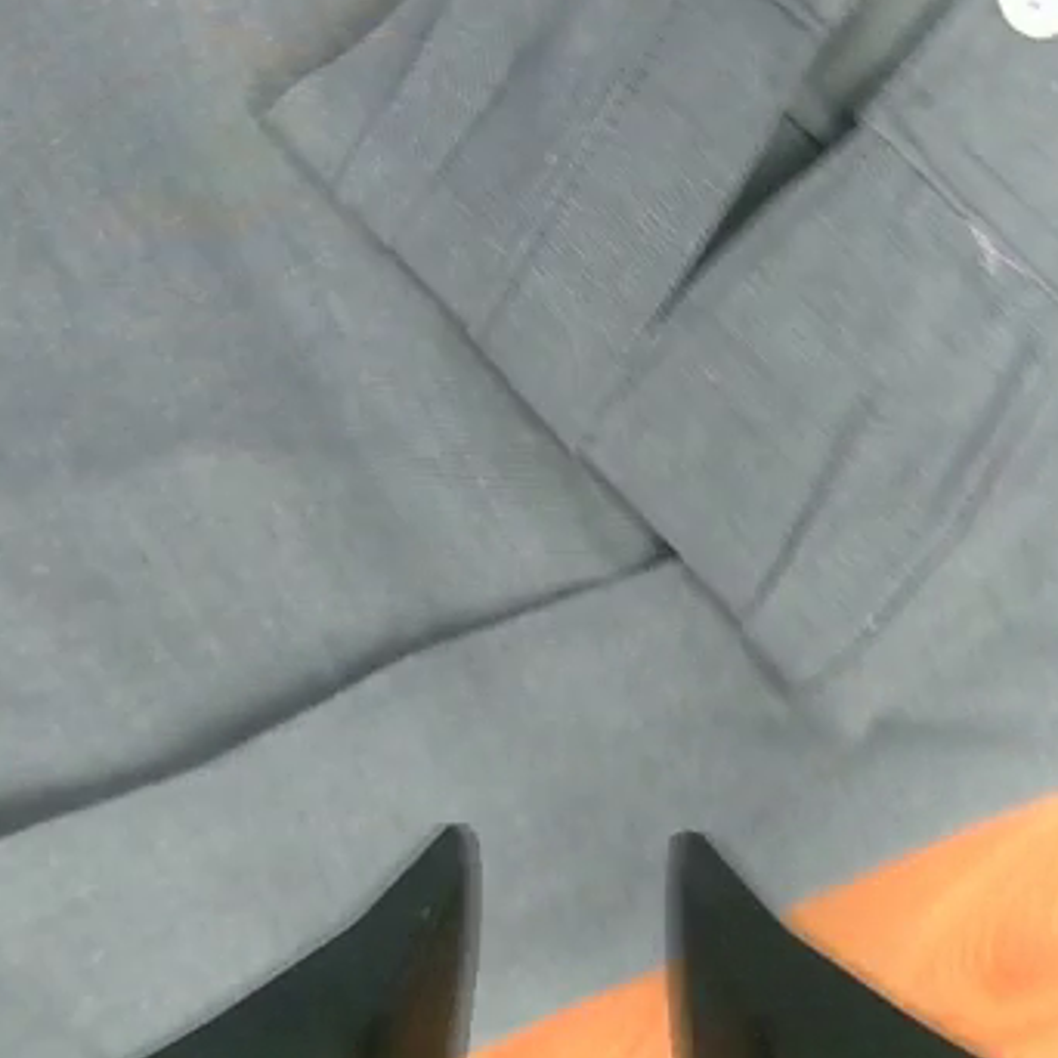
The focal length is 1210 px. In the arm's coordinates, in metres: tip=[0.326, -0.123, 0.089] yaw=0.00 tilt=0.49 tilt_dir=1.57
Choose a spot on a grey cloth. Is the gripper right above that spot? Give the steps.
Grey cloth: pixel (190, 425)
Where the gripper would land: (570, 656)
Gap right in the picture ≈ -0.065 m
Gap up in the picture ≈ 0.041 m
Picture right, in the arm's axes = (cos(yaw), sin(yaw)) = (cos(0.00), sin(0.00)) = (1.000, 0.000)
Picture up, in the arm's axes = (-sin(yaw), cos(yaw)) = (0.000, 1.000)
Move = gap right · picture right + gap up · picture up = -0.065 · (1.000, 0.000) + 0.041 · (0.000, 1.000) = (-0.065, 0.041) m
Target = tip + move = (0.326, -0.123) + (-0.065, 0.041) = (0.261, -0.082) m
Distance to move = √((-0.065)² + 0.041²) = 0.077 m
Lined up (within 0.02 m)? 0.077 ≥ 0.02, so no
